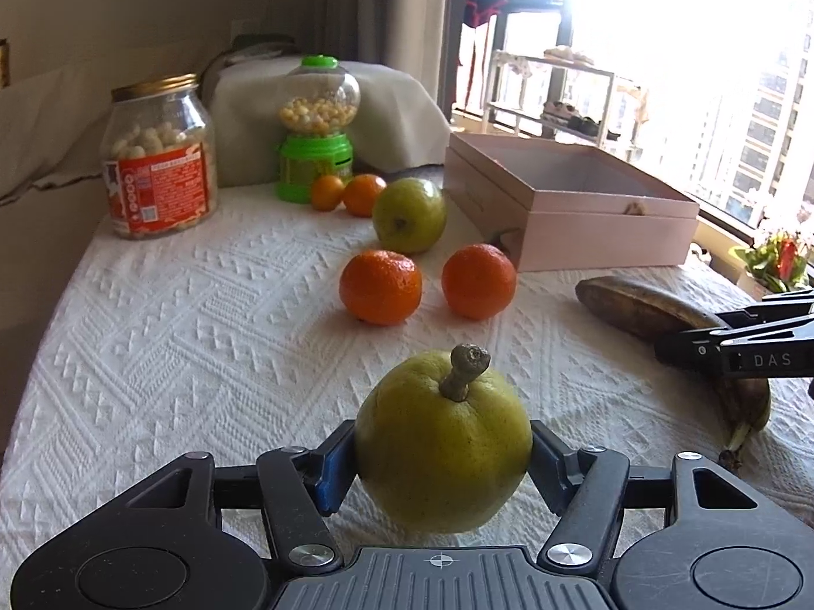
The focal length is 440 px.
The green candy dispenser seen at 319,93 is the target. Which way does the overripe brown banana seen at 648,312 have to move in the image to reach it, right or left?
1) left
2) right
1
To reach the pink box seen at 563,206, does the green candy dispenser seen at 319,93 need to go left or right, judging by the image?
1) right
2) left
1
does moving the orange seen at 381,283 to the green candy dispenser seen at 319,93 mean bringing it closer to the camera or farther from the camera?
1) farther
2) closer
1
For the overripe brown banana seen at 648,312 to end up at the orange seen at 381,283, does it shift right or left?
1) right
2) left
2
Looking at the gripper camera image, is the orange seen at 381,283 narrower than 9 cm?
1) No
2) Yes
2
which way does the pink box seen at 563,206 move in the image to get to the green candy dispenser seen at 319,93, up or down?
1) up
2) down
1
